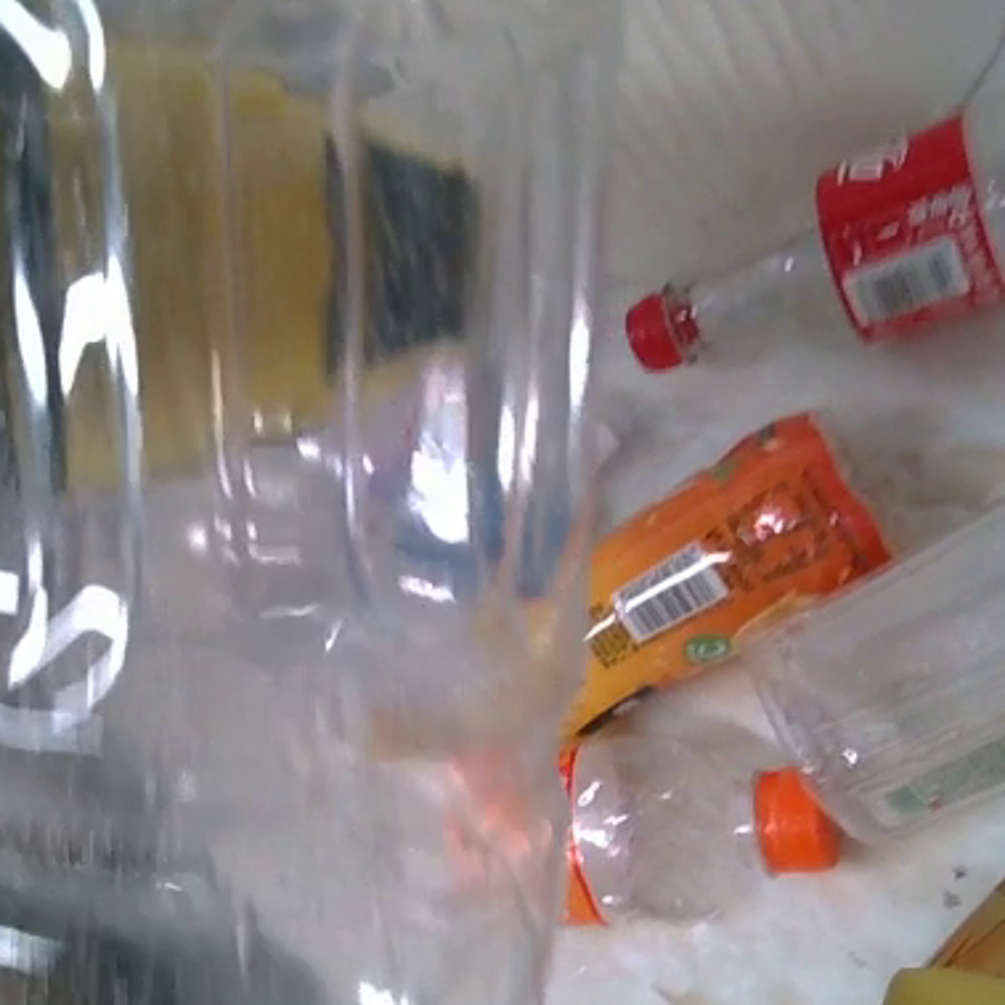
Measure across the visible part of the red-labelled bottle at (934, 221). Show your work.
Actual size ≈ 6.0 cm
Edges: (899, 139), (974, 312)
Apparent size = √((974 − 899)² + (312 − 139)²) = 189 px
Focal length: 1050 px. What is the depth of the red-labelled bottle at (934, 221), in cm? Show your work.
Distance from the camera = focal length × actual size ÷ apparent size = 1050 × 6.0 ÷ 189 = 33.3 cm
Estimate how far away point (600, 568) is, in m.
0.343
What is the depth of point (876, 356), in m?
0.376
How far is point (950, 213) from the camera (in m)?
0.316
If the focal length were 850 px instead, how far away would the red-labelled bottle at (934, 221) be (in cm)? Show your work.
Distance from the camera = focal length × actual size ÷ apparent size = 850 × 6.0 ÷ 189 = 27.0 cm
